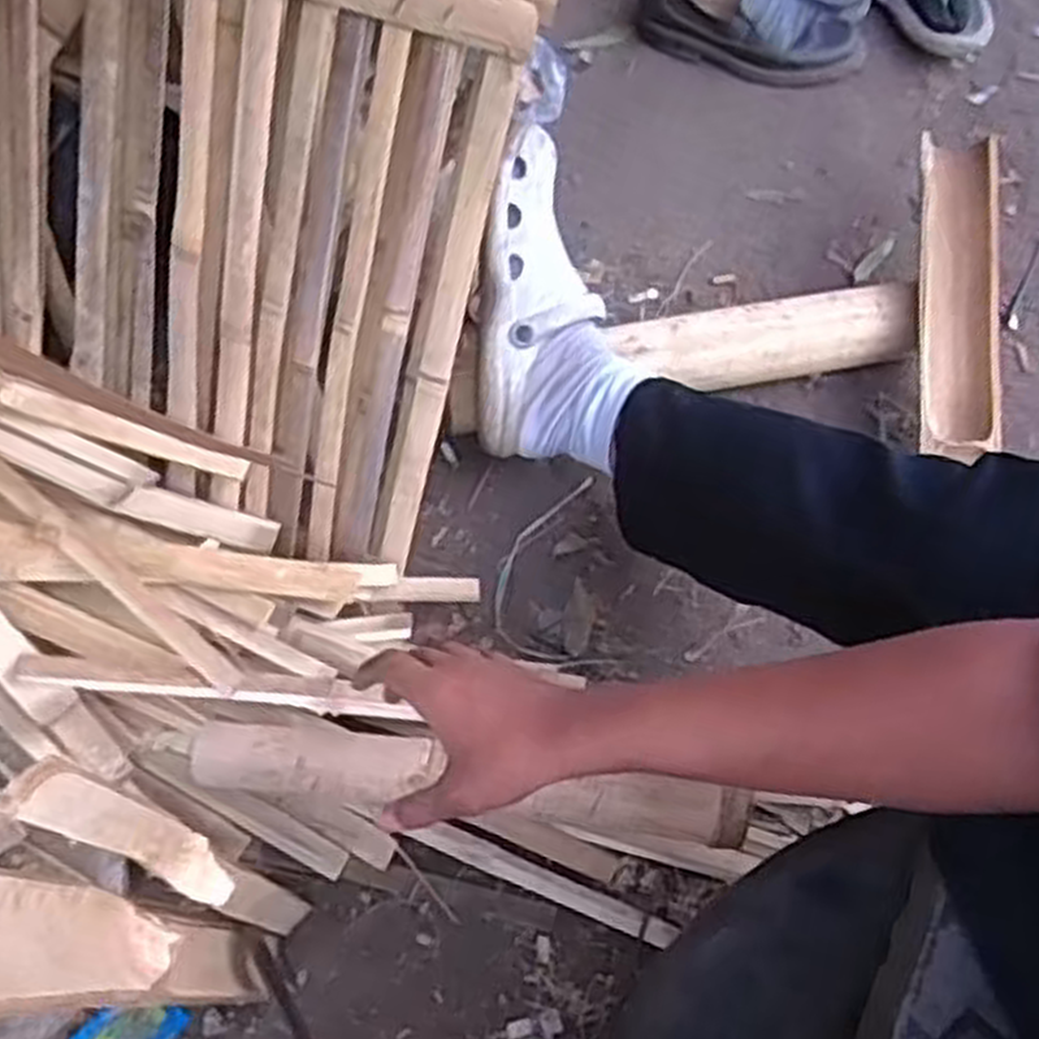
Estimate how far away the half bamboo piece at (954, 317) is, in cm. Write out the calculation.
Endpoints: (961, 147), (961, 460)
True size ≈ 31.5 cm
Apparent size = 460 - 147 = 313 px
Focal length ≈ 1030 px
Distance = focal length * true size / apparent size = 1030 * 31.5 / 313 = 103.7 cm
